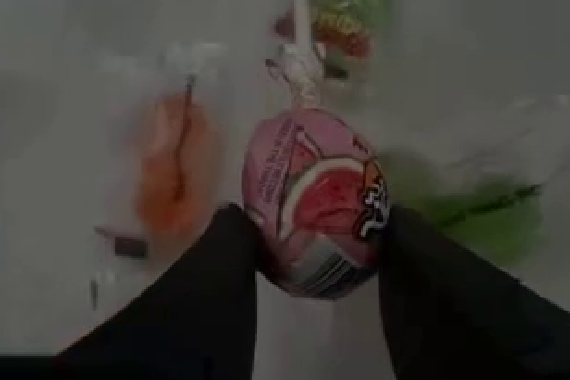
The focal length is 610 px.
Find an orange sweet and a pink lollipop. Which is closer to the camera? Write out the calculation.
Orange sweet: pixel (171, 149), depth ≈ 16.3 cm
Pink lollipop: pixel (311, 219), depth ≈ 9.5 cm
Comparison: 9.5 < 16.3
Answer: pink lollipop
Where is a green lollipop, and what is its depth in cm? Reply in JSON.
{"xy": [352, 4], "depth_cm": 17.4}
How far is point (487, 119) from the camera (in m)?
0.15
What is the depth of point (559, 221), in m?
0.13
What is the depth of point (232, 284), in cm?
7.4
